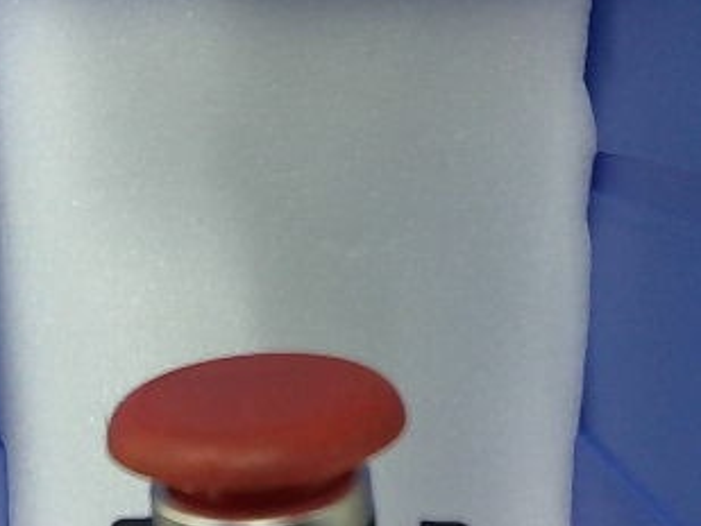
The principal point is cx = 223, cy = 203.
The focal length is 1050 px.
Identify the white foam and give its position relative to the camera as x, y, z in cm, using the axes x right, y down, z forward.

[0.9, -1.3, 30.0]

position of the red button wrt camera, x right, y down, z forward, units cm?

[0.3, 2.9, 13.1]

